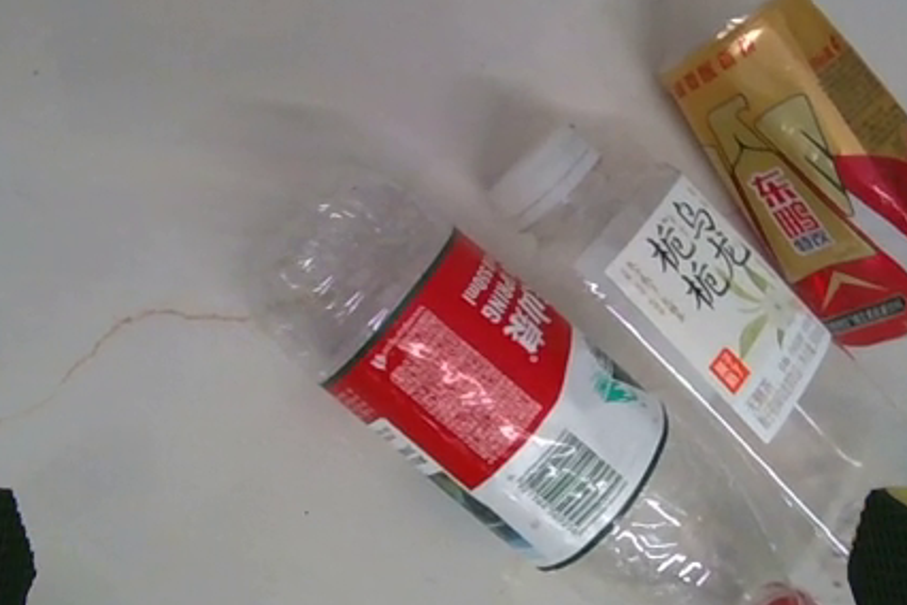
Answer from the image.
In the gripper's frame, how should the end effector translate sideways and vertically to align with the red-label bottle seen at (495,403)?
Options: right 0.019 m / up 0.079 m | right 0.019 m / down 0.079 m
right 0.019 m / down 0.079 m
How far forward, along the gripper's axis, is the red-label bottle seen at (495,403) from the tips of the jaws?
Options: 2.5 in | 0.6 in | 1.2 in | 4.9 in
4.9 in
